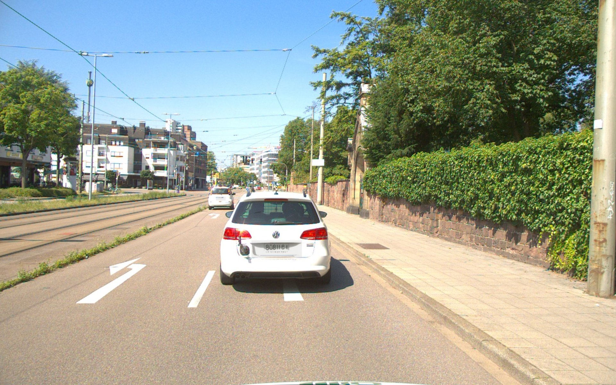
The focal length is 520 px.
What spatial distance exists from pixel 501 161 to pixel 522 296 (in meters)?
4.42

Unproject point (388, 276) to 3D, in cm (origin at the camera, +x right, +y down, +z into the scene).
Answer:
(128, 141, 880)

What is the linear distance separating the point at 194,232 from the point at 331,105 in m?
14.8

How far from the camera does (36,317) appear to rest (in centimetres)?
601

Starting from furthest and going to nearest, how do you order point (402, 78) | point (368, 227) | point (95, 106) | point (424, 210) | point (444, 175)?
point (95, 106)
point (402, 78)
point (368, 227)
point (424, 210)
point (444, 175)

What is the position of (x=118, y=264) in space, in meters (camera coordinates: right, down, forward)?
(-3.79, 1.40, 10.10)

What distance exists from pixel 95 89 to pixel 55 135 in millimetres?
10673

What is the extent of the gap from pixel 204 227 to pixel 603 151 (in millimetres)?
14317

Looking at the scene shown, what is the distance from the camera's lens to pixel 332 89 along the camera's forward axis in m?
29.5

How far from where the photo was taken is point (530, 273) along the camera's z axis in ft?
28.9

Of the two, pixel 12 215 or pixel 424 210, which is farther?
pixel 12 215

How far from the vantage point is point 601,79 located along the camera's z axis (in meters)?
18.3

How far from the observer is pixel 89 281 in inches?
325

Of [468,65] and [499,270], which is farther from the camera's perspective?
[468,65]

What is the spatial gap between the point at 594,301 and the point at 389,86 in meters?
16.5

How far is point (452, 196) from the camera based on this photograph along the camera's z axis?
45.8 feet

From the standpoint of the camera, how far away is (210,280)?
28.3ft

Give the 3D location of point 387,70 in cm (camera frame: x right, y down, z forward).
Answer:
(315, -483, 2208)

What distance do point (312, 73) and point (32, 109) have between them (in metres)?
32.8

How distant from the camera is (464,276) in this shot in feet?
27.3

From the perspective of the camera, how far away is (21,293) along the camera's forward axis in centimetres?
735

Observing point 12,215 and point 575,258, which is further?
point 12,215

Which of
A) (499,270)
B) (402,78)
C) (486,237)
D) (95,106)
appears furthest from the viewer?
(95,106)
